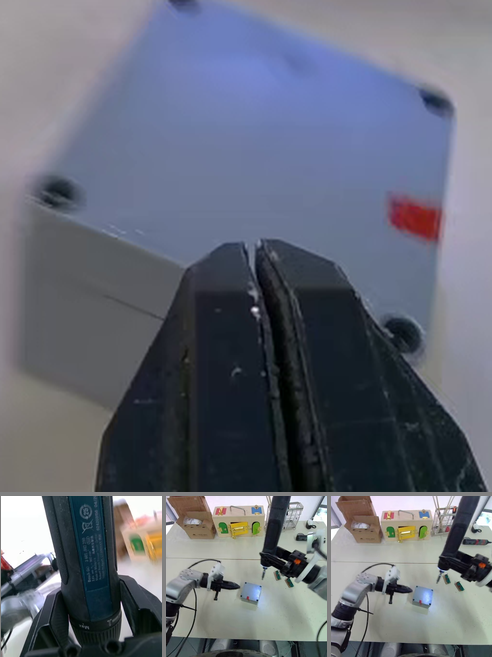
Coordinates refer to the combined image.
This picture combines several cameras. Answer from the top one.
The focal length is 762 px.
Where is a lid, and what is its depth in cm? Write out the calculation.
Position in the image: (267, 130)
Endpoints: (101, 92), (439, 228)
Apparent span = sqrt((439 - 101)**2 + (228 - 92)**2) = 364 px
Physical span ~ 7.2 cm
Distance from the camera = focal length * physical span / apparent span = 762 * 7.2 / 364 = 15.1 cm
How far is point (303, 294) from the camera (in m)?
0.076
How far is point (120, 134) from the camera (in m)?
0.143
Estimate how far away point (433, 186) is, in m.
0.156
